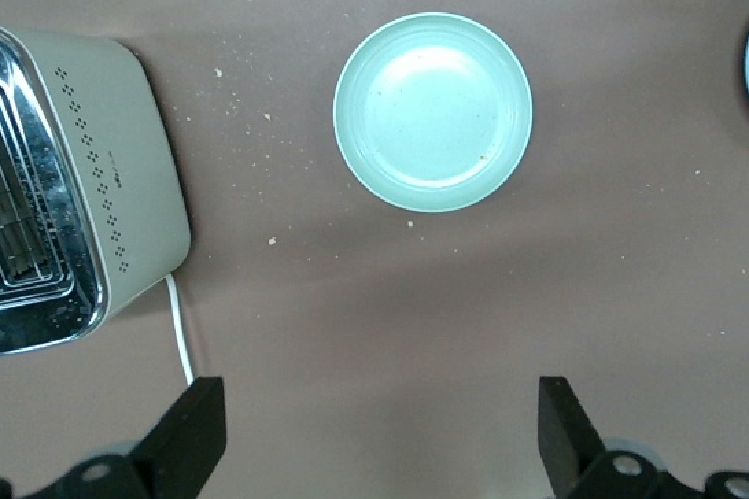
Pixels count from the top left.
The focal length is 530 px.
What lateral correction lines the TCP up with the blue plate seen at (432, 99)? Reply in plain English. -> About 2.5 centimetres to the right, I think.
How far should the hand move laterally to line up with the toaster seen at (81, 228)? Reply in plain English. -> Roughly 24.1 centimetres to the left for the toaster seen at (81, 228).
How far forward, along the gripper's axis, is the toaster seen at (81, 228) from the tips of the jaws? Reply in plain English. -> The toaster seen at (81, 228) is 23.0 centimetres ahead.
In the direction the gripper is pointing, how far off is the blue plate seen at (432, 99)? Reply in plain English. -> It's 39.3 centimetres.
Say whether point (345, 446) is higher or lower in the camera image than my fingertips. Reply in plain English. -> In the camera image, point (345, 446) appears lower than the fingertips.
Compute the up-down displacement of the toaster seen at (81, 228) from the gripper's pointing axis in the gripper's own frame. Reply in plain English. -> You need 1.1 centimetres up.
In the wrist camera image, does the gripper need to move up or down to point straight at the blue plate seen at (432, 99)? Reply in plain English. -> It has to go up to point at the blue plate seen at (432, 99).
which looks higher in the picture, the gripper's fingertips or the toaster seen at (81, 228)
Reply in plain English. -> In the picture, the toaster seen at (81, 228) appears higher than the gripper's fingertips.
